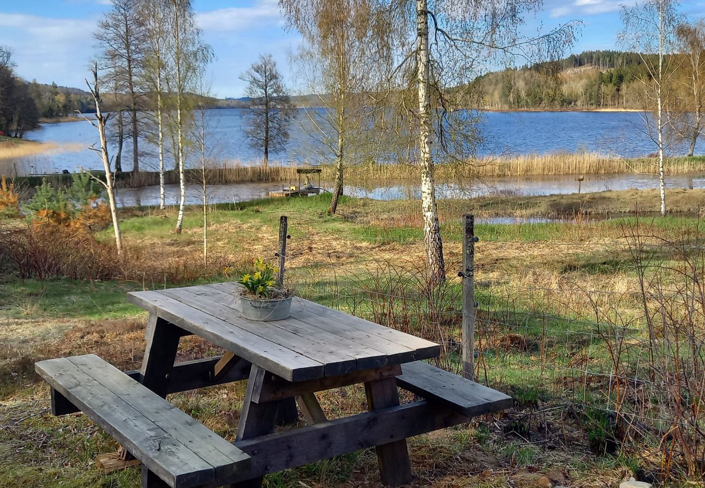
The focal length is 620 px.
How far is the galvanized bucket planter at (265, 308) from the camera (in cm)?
339.6
